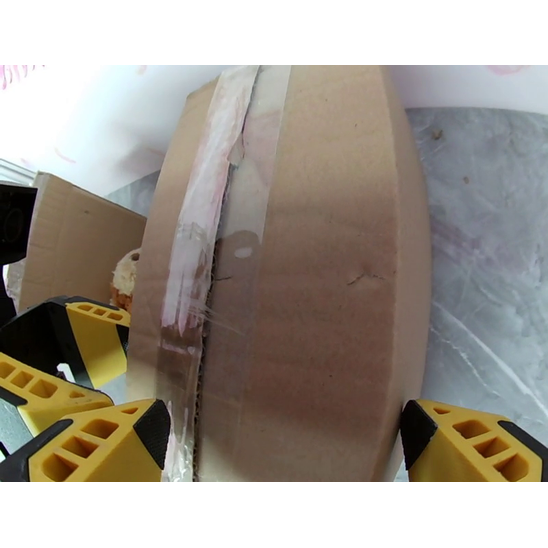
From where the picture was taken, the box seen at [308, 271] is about 8.0 centimeters away.
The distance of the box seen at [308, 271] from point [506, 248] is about 20.2 centimeters.
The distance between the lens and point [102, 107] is 28.6 centimeters.
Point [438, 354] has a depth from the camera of 19.4 centimeters.
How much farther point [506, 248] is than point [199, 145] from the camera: 5.1 centimeters.
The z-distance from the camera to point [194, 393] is 9.2 centimeters.
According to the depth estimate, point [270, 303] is 8.4 centimeters from the camera.
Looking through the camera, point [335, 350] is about 7.2 centimeters away.
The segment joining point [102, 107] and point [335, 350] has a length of 42.7 centimeters.
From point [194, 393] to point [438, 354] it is 18.4 centimeters.
